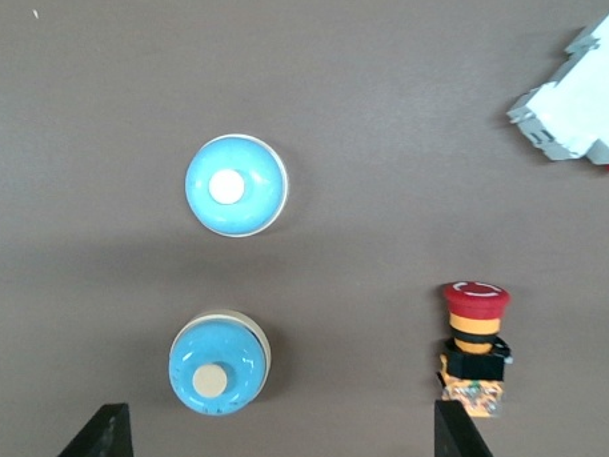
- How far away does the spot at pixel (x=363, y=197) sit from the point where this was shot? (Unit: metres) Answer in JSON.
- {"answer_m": 0.325}
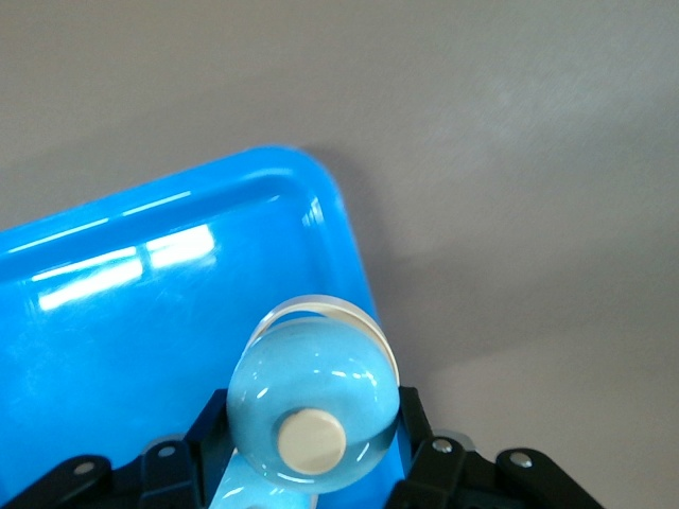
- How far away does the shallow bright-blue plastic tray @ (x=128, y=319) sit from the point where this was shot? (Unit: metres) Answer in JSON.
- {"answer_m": 0.247}
